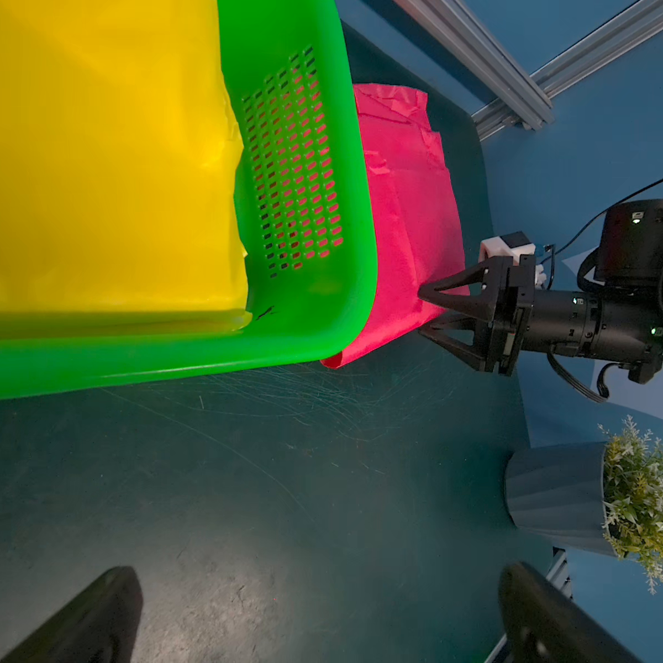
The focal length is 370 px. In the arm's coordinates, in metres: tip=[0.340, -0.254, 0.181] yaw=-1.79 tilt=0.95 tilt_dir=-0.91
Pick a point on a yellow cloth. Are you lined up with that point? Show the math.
Yellow cloth: pixel (21, 136)
Spot straight below the gripper: (135, 484)
Offset right in the image ≈ -0.074 m
Offset up in the image ≈ 0.130 m
Image right, in the arm's axes = (cos(yaw), sin(yaw)) = (cos(-1.79), sin(-1.79)) = (-0.217, -0.976)
Image up, in the arm's axes = (-sin(yaw), cos(yaw)) = (0.976, -0.217)
Move = offset right * image right + offset up * image up = -0.074 * (-0.217, -0.976) + 0.130 * (0.976, -0.217) = (0.143, 0.044) m
Target = tip + move = (0.340, -0.254) + (0.143, 0.044) = (0.483, -0.210) m
Length of the move = sqrt(0.143^2 + 0.044^2) = 0.150 m
Lined up (within 0.02 m)? 0.150 >= 0.02, so no
